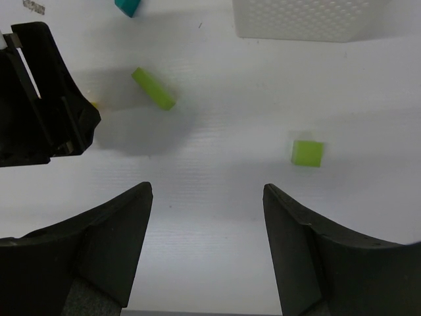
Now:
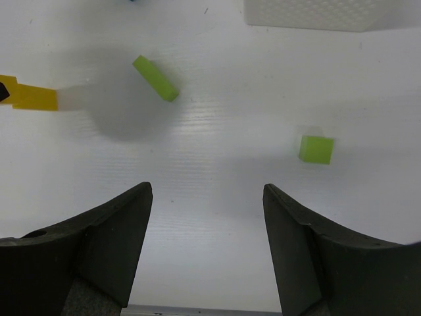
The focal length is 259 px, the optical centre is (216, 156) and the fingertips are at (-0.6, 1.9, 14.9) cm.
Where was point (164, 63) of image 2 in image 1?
[161, 75]
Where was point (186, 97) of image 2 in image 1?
[183, 106]
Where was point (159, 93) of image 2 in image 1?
[157, 103]
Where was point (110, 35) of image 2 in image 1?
[110, 49]
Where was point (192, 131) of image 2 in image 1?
[189, 139]
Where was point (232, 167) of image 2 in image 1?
[229, 172]
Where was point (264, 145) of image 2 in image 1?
[258, 150]
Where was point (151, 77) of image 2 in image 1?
[149, 87]
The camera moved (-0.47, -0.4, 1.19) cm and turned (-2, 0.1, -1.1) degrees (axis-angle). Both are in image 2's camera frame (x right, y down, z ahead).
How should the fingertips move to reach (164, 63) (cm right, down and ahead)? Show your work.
Same point in image 1: (161, 75)
Lens distortion: small
Corrected for the turn = (161, 75) rotated by (2, -0.1, 1.1) degrees = (162, 64)
Disparity in x = 162 - 164 = -2 px, too small to triangulate
Depth by eye: about 28.1 cm
Right of the camera = (x - centre x) * depth / focal length = (164 - 216) * 28.1 / 259 = -5.6 cm
Down from the camera = (y - centre y) * depth / focal length = (63 - 156) * 28.1 / 259 = -10.1 cm
Offset = (right, down, depth) - fingertips = (-5.6, -10.1, 28.1) - (-0.6, 1.9, 14.9) = (-5.0, -12.0, 13.2) cm
Would the fingertips close on that exact spot? no
